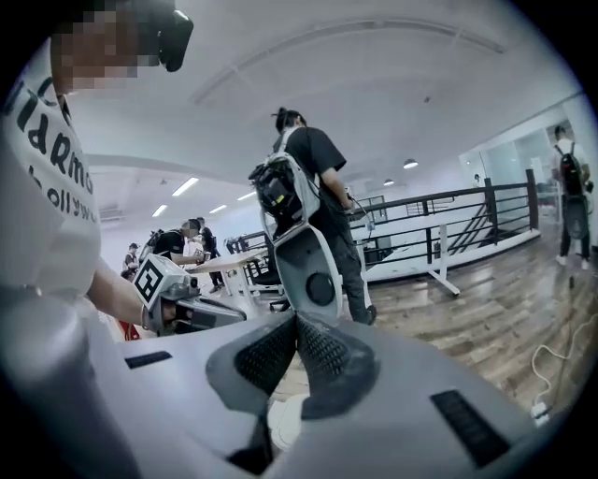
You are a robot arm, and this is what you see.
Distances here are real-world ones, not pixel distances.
1. I want to know how far the spot at pixel (412, 295) is from the spot at pixel (357, 275). Reply in plain English.
0.98 meters or so.
2. How far into the scene is the spot at pixel (191, 330), counting from the camera? Reply in plain English.
Maybe 0.16 meters.
3. Length of the straight line joining the spot at pixel (317, 277) and the spot at pixel (424, 267)? Reply in plain English.
I'd say 1.78 meters.
4. how far is it the spot at pixel (201, 166) to the spot at pixel (226, 298)
Reply in plain English.
2.27 meters or so.
5. Order the spot at pixel (226, 298) and the spot at pixel (201, 166) by distance to the camera: which is closest? Reply in plain English.
Closer: the spot at pixel (201, 166)
6. Camera distance of the spot at pixel (412, 295)? Reply in plain English.
Roughly 1.22 meters.
7. What's the depth to the spot at pixel (357, 275)? Reply in plain English.
Somewhere near 0.87 meters.
